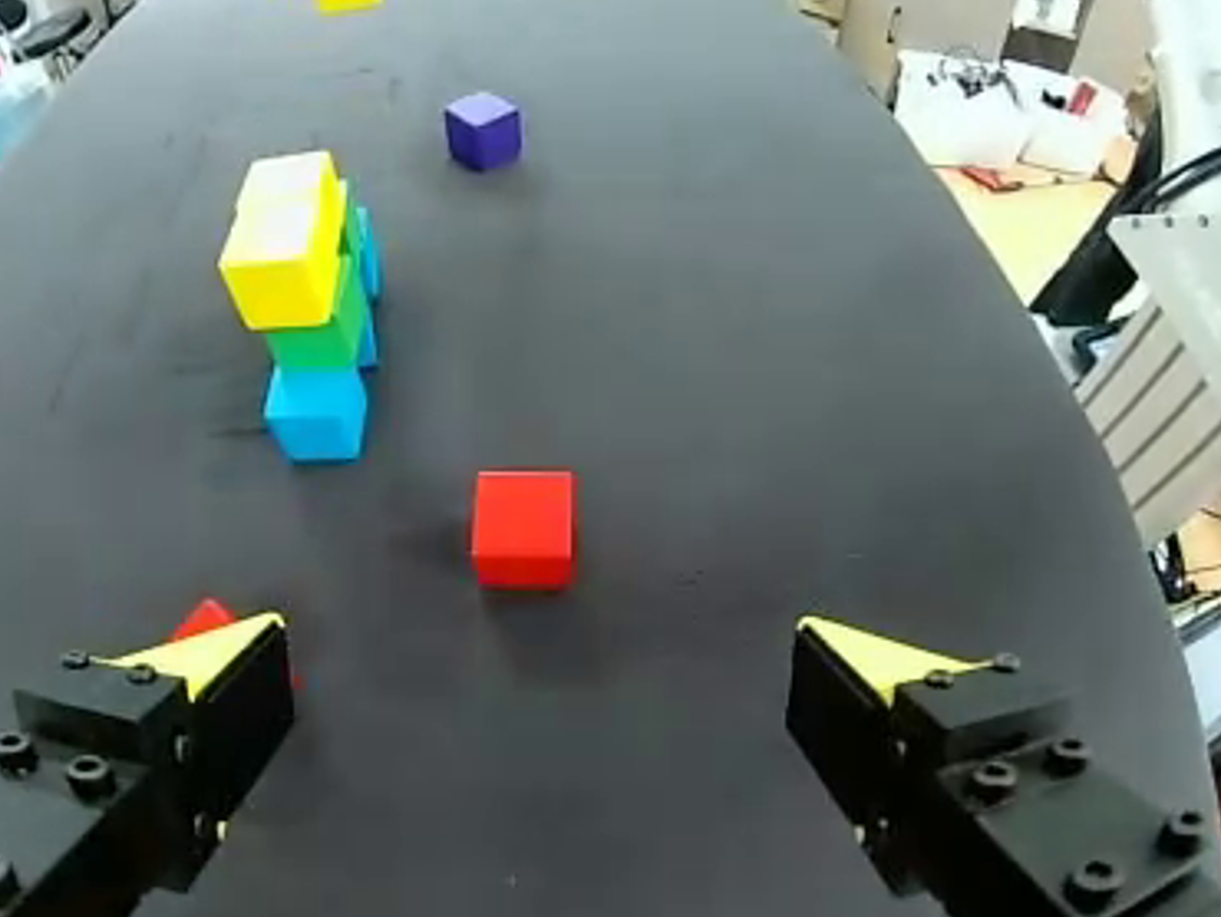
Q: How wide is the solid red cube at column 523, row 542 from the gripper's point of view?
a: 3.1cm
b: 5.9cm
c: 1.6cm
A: a
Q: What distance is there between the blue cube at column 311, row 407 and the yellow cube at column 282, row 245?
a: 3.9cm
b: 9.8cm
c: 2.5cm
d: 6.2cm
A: d
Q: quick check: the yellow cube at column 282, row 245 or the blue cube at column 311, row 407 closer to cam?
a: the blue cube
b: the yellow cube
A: b
